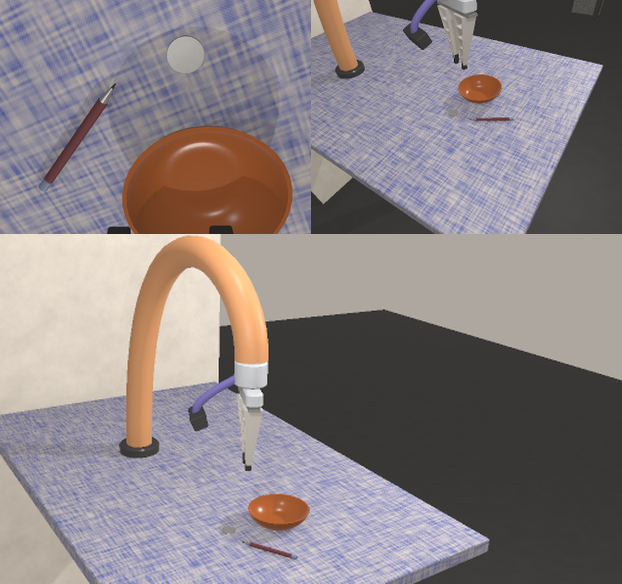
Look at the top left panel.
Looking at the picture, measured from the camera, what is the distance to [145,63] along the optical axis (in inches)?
8.84

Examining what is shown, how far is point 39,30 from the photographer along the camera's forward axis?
0.219 meters

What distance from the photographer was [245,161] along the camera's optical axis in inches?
9.63

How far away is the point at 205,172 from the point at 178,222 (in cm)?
4.8

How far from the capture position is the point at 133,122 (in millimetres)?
243

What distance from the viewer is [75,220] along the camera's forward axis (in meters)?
0.283

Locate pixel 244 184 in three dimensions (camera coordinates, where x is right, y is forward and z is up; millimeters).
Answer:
(69, 255, -53)

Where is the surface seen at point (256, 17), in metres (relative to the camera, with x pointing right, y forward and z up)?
(0.065, 0.208, 0.064)

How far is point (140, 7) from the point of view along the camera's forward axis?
20.9 centimetres

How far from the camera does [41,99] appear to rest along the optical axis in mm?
239

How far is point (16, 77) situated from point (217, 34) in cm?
14.2

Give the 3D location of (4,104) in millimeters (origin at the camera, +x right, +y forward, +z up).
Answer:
(-110, 242, 9)

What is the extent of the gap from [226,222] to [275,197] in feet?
0.155

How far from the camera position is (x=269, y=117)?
23.6 centimetres

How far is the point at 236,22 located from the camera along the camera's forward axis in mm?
210
